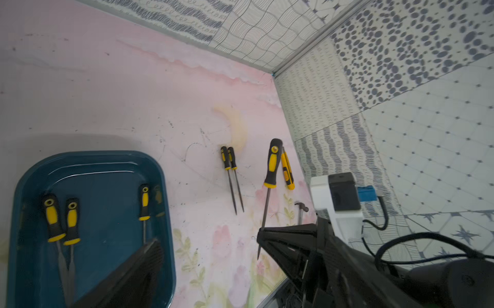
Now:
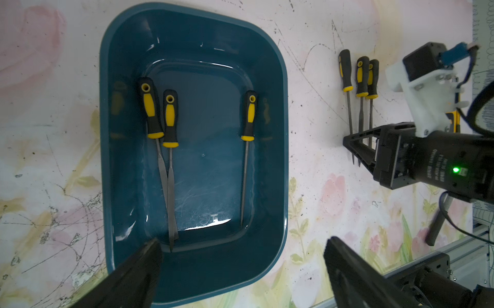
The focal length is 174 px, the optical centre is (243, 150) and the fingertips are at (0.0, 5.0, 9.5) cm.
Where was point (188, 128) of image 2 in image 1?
[89, 223]
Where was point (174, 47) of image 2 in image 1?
[75, 168]
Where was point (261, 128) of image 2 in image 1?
[155, 207]
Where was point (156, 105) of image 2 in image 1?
[58, 213]
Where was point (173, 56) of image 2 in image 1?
[74, 173]
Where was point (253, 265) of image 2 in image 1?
out of view
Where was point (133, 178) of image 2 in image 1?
[31, 283]
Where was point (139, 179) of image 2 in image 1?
[36, 282]
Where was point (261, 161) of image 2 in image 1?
[157, 233]
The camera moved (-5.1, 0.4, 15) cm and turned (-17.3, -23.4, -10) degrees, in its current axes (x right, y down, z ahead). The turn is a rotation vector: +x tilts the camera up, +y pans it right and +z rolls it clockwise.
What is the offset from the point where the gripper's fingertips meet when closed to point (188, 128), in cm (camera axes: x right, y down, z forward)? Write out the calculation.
Match in image 1: (89, 223)
Lens distortion: small, but non-square pixels can throw off triangulation
Depth by eye: about 21.4 cm
Right of the camera: about -6.8 cm
Down from the camera: about -2.5 cm
Offset = (right, down, depth) - fingertips = (-6.8, -2.5, 21.4) - (0.0, 5.0, 9.5) = (-6.8, -7.5, 11.9) cm
Between the fingers? no
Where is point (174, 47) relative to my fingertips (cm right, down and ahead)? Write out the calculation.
Match in image 1: (75, 168)
Lens distortion: small, but non-square pixels can throw off triangulation
Depth by eye: about 19.0 cm
Right of the camera: about -7.6 cm
Down from the camera: about -10.6 cm
Offset = (right, down, depth) - fingertips = (-7.6, -10.6, 19.0) - (0.0, 5.0, 9.5) = (-7.6, -15.6, 9.5) cm
Between the fingers? no
